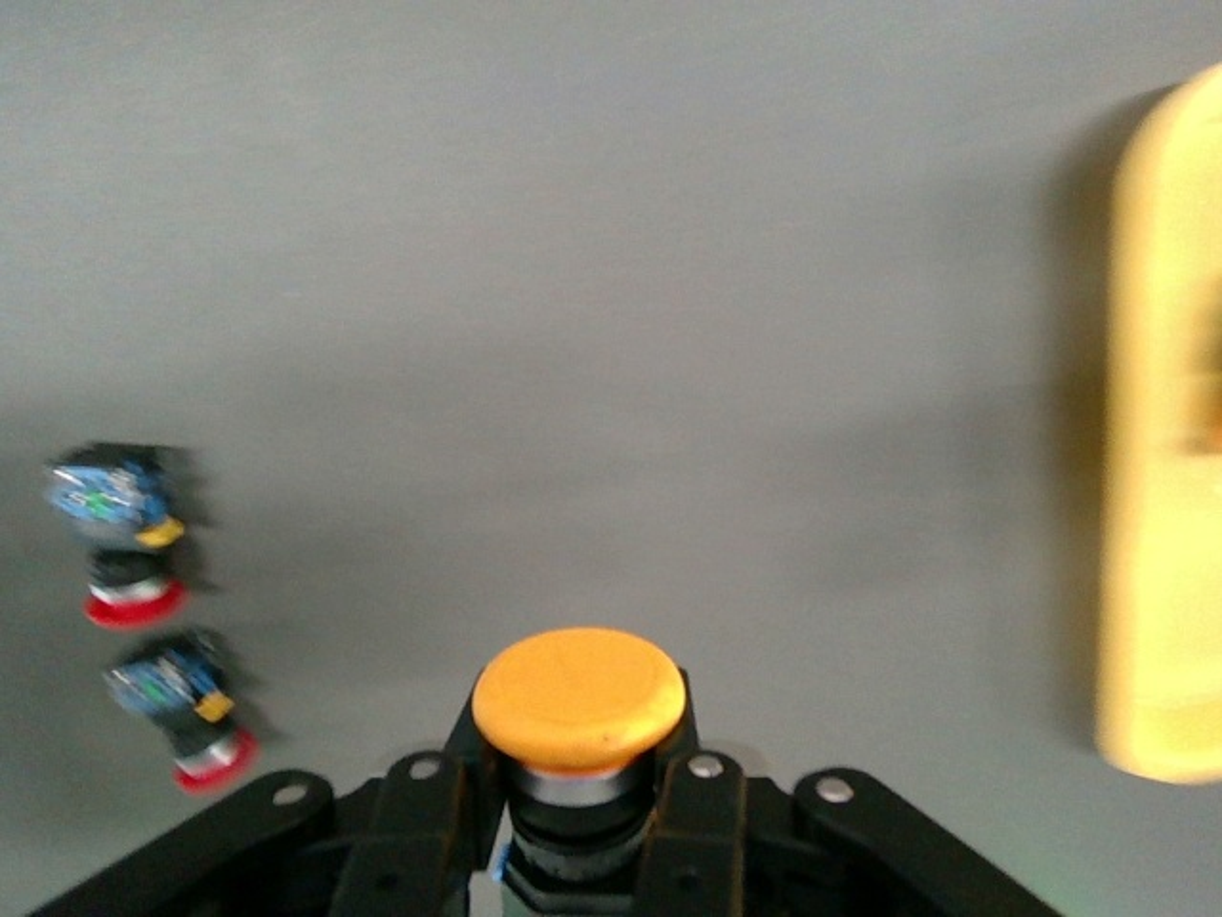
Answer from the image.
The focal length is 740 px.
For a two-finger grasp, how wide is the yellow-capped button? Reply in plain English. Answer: The yellow-capped button is roughly 3.9cm across.
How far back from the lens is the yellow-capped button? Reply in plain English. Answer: The distance between the lens and the yellow-capped button is 12.9cm.
